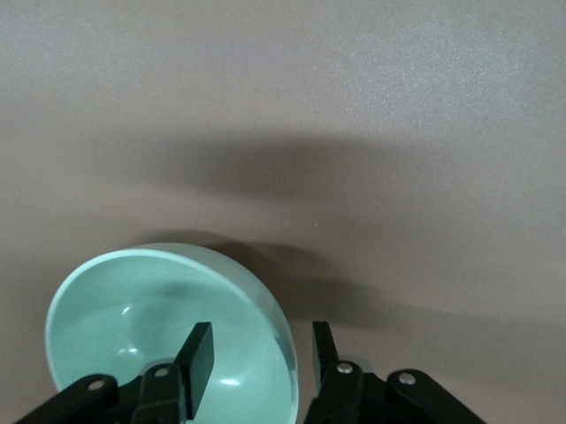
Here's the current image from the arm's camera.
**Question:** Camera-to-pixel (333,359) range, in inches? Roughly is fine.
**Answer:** 5 inches.

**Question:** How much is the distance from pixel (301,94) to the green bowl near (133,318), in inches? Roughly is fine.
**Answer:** 7 inches.

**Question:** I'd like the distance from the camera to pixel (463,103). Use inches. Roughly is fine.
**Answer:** 6 inches.

